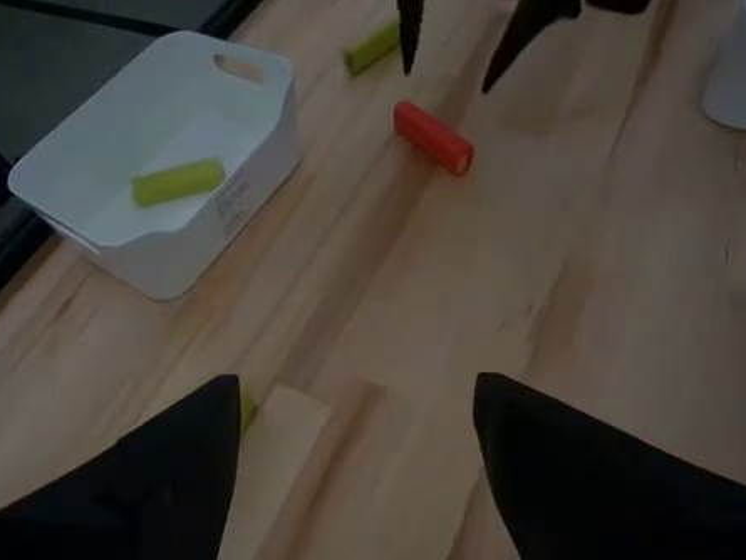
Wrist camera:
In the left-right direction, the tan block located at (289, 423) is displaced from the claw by 2.2 cm left.
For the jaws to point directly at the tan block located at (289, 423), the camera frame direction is down.
